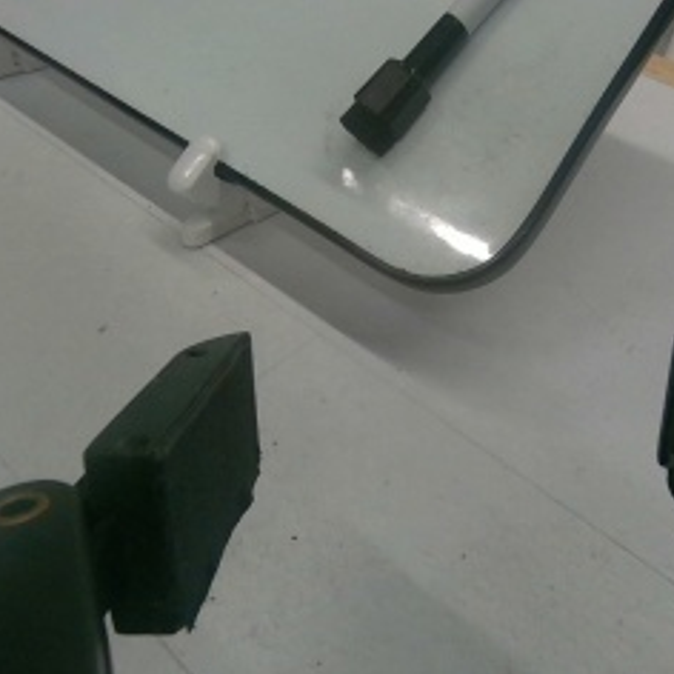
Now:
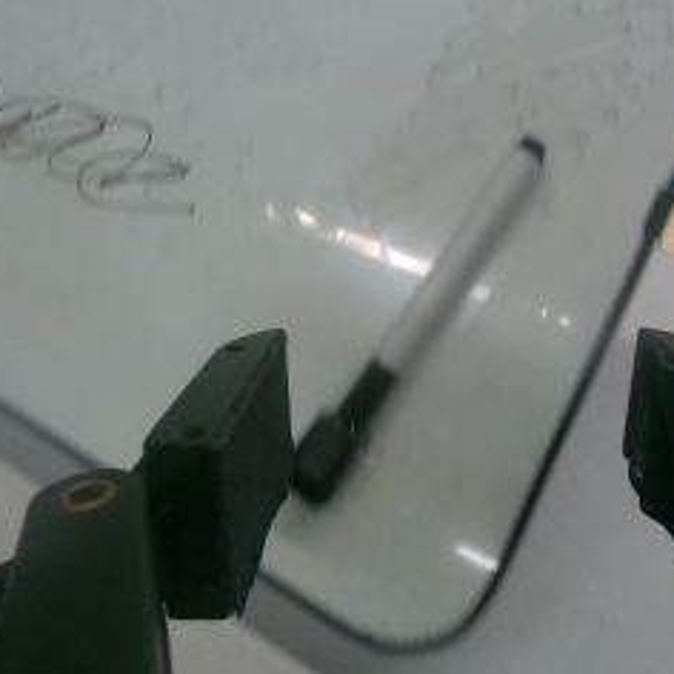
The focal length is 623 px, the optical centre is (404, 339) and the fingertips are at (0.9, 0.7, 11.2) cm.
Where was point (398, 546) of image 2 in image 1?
[444, 193]
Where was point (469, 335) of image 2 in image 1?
[537, 3]
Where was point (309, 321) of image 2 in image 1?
out of view
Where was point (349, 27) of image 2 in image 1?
out of view
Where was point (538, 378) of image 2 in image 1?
[595, 46]
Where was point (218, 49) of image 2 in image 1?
out of view
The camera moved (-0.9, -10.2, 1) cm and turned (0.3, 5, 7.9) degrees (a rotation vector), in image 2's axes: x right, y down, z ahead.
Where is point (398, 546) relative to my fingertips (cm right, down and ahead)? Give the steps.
Same point in image 1: (444, 193)
Lens distortion: small
Without the rotation = (444, 193) rotated by (-0.3, -5, -7.9) degrees = (370, 196)
Disparity in y = 196 - 546 = -350 px
Pixels from centre = 196 - 339 = -143 px
Depth = (focal length * move down - pixels from centre * move ahead) / disparity = (623 * (-10.2) - (-143) * 1) / (-350) = (-6354.6 - (-143)) / (-350) = -6211.6 / (-350) = 17.7 cm
Right of the camera = (x - centre x) * depth / focal length = (398 - 404) * 17.7 / 623 = -0.2 cm
Down from the camera = (y - centre y) * depth / focal length = (546 - 339) * 17.7 / 623 = 5.9 cm
Offset = (right, down, depth) - fingertips = (-0.2, 5.9, 17.7) - (0.9, 0.7, 11.2) = (-1.1, 5.2, 6.5) cm
Between the fingers? no
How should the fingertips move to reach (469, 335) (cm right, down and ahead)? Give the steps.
Same point in image 1: (537, 3)
Lens distortion: small
Without the rotation = (537, 3) rotated by (-0.3, -5, -7.9) degrees = (435, 0)
Disparity in y = 0 - 335 = -335 px
Pixels from centre = 0 - 339 = -339 px
Depth = (focal length * move down - pixels from centre * move ahead) / disparity = (623 * (-10.2) - (-339) * 1) / (-335) = (-6354.6 - (-339)) / (-335) = -6015.6 / (-335) = 18.0 cm
Right of the camera = (x - centre x) * depth / focal length = (469 - 404) * 18.0 / 623 = 1.9 cm
Down from the camera = (y - centre y) * depth / focal length = (335 - 339) * 18.0 / 623 = -0.1 cm
Offset = (right, down, depth) - fingertips = (1.9, -0.1, 18.0) - (0.9, 0.7, 11.2) = (1.0, -0.8, 6.8) cm
Between the fingers? no
